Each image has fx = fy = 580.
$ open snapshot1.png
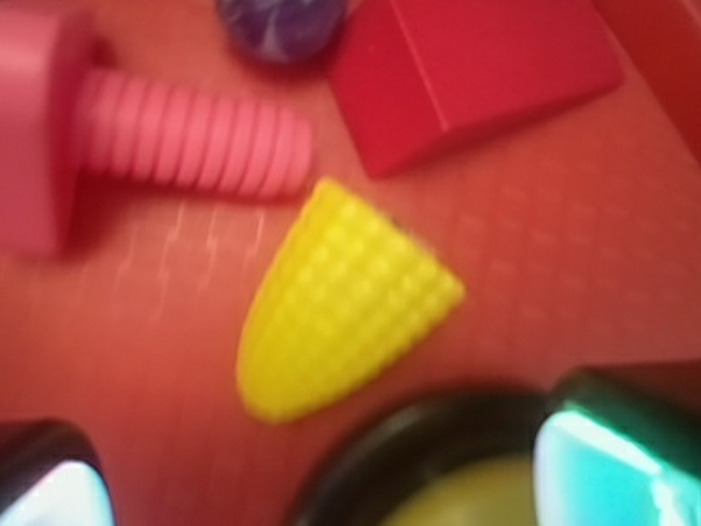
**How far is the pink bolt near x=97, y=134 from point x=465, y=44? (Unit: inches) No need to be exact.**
3 in.

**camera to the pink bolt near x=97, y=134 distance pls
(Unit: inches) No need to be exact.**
4 in.

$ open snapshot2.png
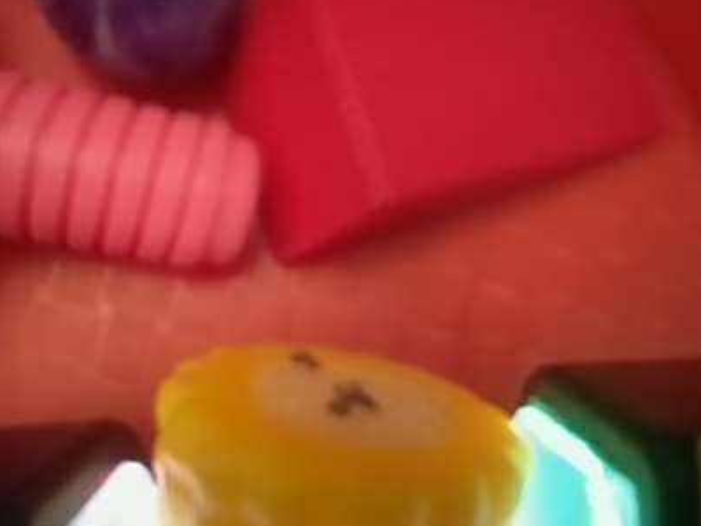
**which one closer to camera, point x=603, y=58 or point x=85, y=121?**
Point x=85, y=121.

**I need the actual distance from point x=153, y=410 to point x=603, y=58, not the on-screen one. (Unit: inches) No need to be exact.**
3 in.

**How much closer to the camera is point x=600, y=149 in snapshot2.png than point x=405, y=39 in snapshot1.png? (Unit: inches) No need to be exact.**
1 in.

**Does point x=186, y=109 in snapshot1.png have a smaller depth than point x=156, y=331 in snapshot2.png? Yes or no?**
No.

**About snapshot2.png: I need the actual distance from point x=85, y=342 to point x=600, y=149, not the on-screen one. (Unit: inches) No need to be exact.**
3 in.

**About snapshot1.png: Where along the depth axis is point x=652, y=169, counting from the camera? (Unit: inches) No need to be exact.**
5 in.

